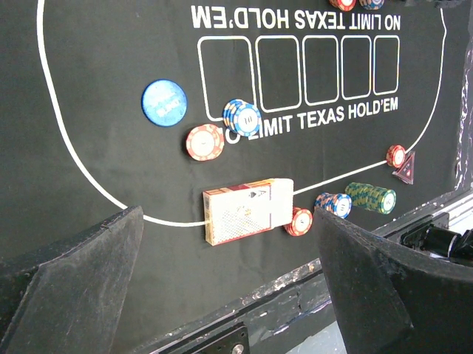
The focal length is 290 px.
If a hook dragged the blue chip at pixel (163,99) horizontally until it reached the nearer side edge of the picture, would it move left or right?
left
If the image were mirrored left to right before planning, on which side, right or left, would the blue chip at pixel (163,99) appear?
right
